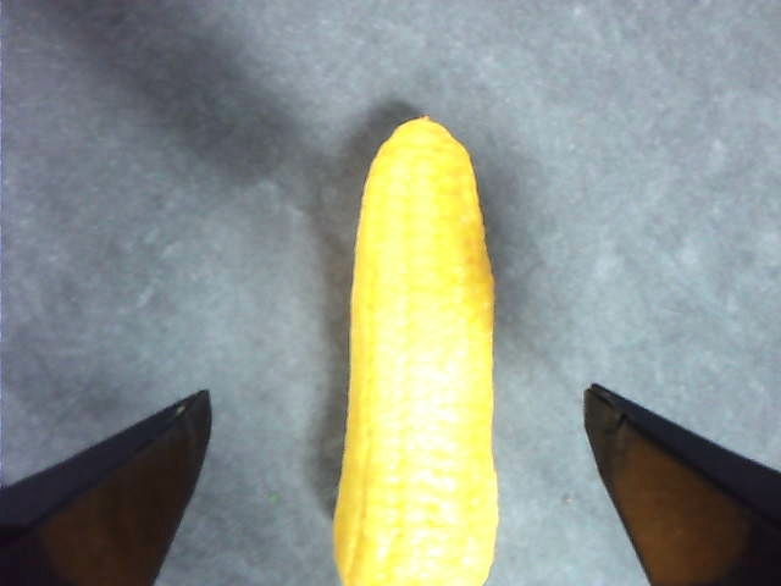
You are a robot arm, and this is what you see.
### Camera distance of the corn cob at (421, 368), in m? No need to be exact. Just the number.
0.15

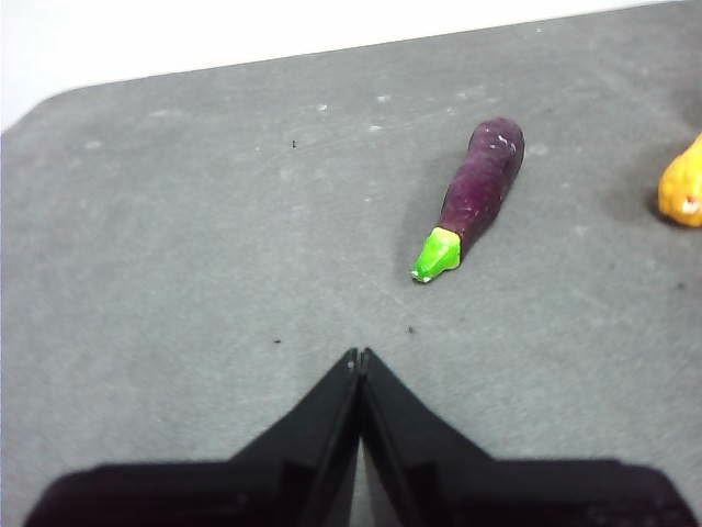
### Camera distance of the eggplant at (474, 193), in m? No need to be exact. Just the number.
0.31

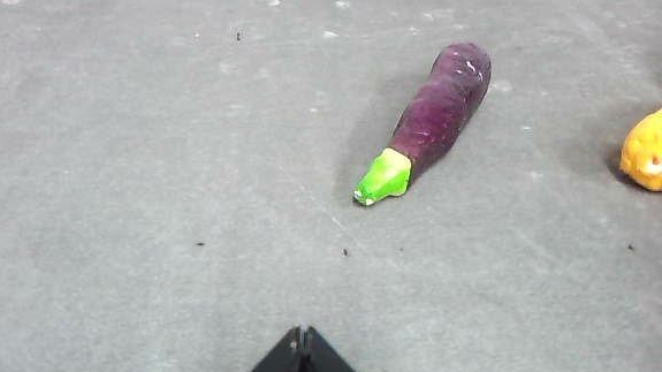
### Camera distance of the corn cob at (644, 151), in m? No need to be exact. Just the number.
0.29

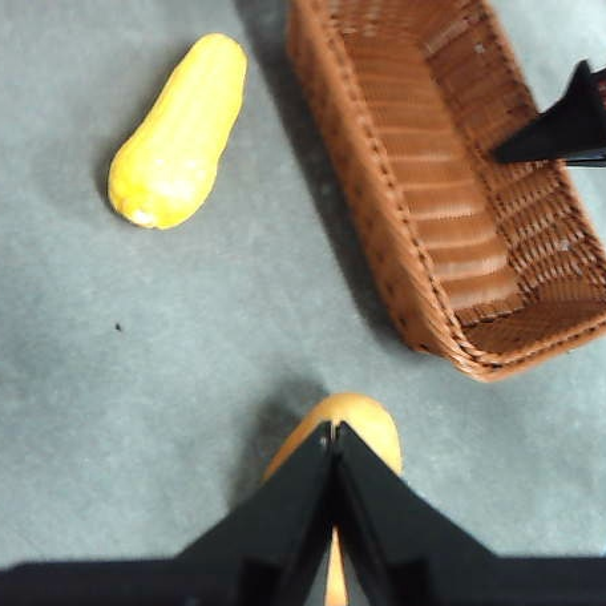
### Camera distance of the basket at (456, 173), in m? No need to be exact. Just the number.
0.45

